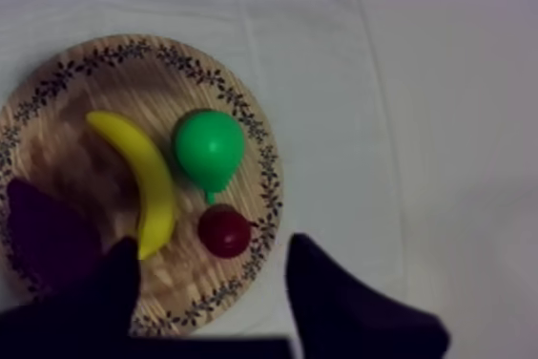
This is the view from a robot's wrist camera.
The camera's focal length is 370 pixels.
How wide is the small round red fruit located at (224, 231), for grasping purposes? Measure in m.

0.053 m.

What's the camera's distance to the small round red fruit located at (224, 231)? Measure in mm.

343 mm.

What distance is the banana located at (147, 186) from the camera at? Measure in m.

0.321 m.

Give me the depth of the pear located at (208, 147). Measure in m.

0.324 m.

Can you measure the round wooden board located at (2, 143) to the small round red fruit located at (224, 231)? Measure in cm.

22.1 cm.

